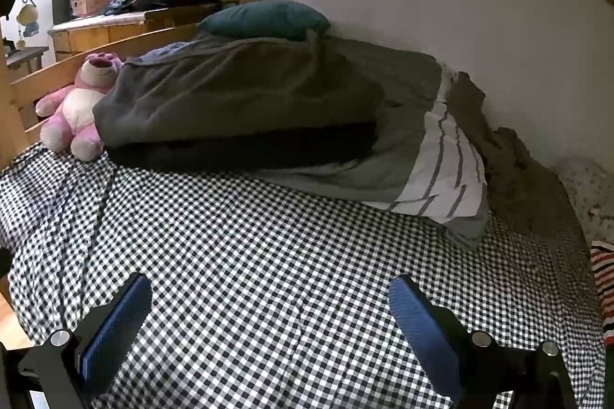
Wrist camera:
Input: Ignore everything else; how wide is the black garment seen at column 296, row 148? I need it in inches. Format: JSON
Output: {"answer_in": 2.4}
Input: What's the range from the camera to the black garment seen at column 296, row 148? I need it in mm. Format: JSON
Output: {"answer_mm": 464}
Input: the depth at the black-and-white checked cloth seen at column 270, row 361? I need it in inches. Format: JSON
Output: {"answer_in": 11.9}
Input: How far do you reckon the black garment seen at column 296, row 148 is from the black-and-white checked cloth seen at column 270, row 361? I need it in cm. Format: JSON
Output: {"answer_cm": 32.1}
